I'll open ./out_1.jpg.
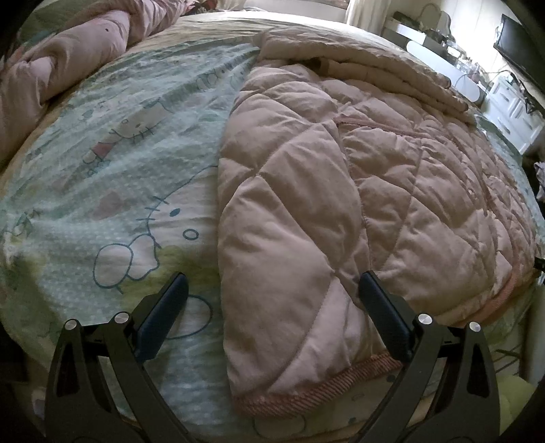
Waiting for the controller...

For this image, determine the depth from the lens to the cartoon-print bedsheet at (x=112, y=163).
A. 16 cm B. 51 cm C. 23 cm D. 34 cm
A. 16 cm
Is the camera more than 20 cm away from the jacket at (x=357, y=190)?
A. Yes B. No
B. No
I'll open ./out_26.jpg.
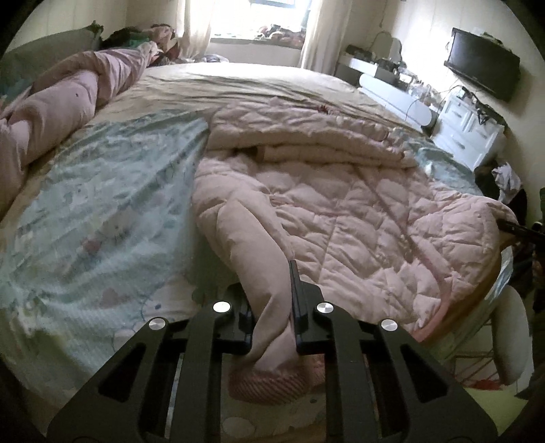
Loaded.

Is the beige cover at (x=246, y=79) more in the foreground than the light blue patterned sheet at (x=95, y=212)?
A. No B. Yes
A. No
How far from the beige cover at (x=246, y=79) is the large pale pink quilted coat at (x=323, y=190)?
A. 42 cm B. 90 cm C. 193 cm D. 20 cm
B. 90 cm
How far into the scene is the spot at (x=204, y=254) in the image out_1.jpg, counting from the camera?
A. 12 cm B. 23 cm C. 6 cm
A. 12 cm
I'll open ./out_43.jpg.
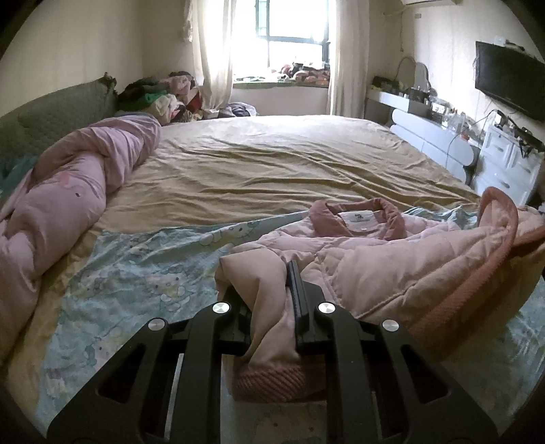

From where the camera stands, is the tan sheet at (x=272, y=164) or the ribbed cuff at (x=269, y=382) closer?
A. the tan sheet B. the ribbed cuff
B. the ribbed cuff
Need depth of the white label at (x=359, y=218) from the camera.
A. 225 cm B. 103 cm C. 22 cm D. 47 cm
D. 47 cm
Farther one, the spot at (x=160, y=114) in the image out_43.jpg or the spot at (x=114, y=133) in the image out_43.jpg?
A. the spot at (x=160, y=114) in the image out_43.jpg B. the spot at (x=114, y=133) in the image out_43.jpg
A. the spot at (x=160, y=114) in the image out_43.jpg
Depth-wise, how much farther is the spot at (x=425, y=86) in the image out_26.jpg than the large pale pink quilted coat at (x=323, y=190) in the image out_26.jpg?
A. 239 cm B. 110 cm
B. 110 cm
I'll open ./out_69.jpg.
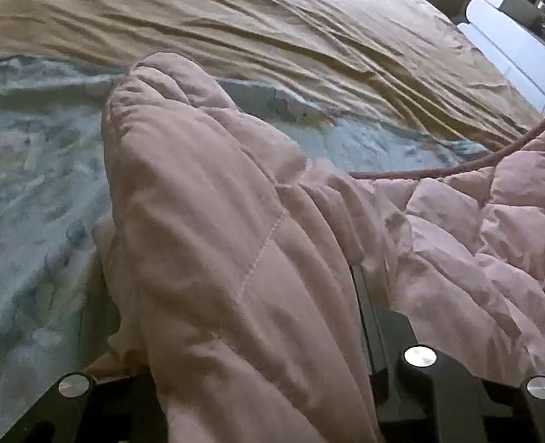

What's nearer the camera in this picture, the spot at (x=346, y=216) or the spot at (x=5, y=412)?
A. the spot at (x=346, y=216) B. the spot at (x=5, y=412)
A. the spot at (x=346, y=216)
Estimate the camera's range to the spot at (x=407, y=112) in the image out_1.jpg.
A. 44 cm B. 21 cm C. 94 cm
B. 21 cm
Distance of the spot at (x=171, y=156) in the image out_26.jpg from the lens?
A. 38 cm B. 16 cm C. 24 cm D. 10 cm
A. 38 cm
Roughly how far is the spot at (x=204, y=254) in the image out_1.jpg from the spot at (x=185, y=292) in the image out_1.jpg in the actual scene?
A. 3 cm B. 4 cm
A. 3 cm
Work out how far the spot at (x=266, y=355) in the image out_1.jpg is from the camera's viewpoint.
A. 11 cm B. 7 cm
B. 7 cm
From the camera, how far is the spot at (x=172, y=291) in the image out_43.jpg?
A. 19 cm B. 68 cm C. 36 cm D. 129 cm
C. 36 cm
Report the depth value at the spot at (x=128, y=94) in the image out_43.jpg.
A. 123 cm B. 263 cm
A. 123 cm
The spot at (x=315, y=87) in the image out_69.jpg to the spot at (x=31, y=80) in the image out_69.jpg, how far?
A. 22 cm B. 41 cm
B. 41 cm
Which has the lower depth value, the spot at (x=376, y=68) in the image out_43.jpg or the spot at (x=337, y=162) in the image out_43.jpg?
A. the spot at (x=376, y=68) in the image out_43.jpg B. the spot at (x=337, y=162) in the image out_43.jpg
B. the spot at (x=337, y=162) in the image out_43.jpg
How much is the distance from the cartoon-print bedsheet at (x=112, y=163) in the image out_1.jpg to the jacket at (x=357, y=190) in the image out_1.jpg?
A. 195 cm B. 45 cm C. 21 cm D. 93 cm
C. 21 cm
